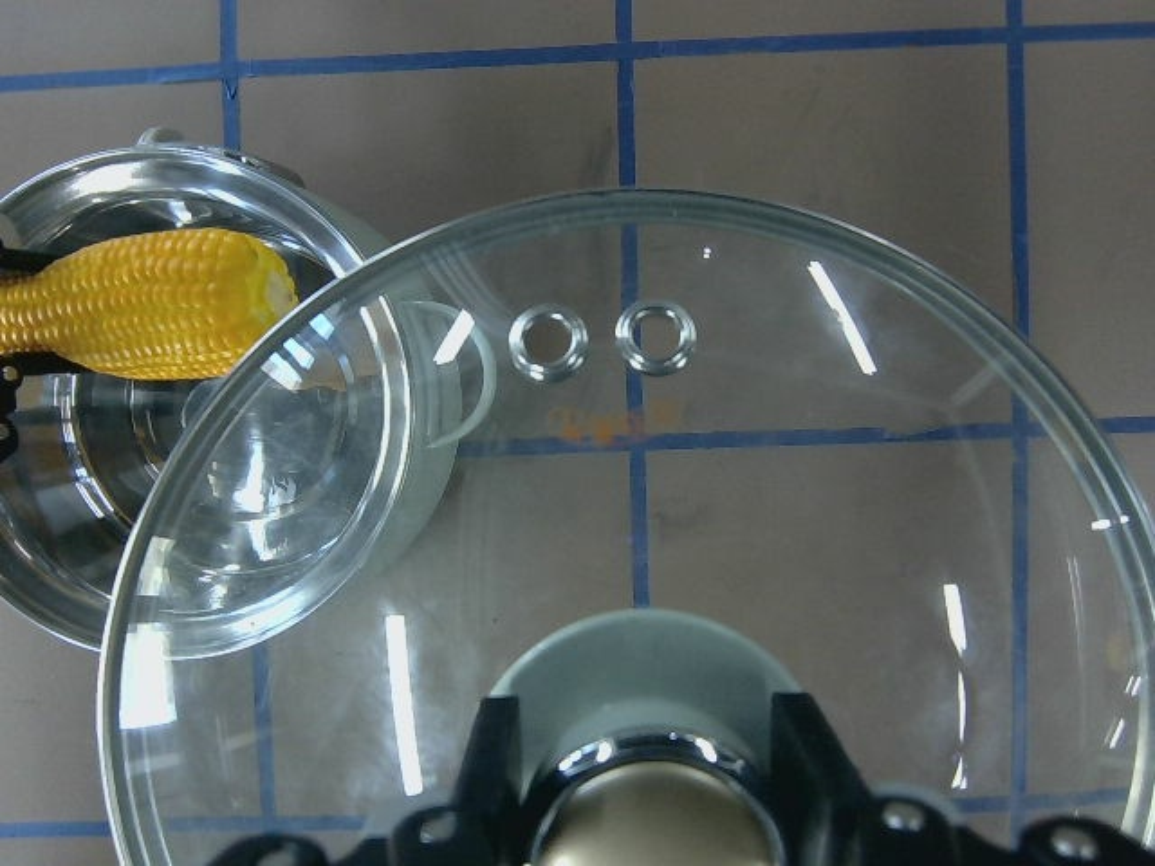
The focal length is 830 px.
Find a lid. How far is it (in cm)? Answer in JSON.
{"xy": [719, 414], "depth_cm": 49.8}
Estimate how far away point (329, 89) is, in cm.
50.8
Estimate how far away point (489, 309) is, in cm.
21.8
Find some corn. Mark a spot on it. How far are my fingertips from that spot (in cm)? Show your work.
Where the fingertips would meet: at (644, 741), depth: about 16.0 cm
Corn: at (163, 305), depth: about 32.3 cm
Forward = object depth - fingertip depth = 32.3 - 16.0 = 16.3 cm
Right of the fingertips: about -17.6 cm
Down from the fingertips: about -10.7 cm
Straight-line distance = sqrt(forward^2 + right^2 + down^2) = sqrt(16.3^2 + (-17.6)^2 + (-10.7)^2) = 26.3 cm
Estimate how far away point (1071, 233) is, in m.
0.503
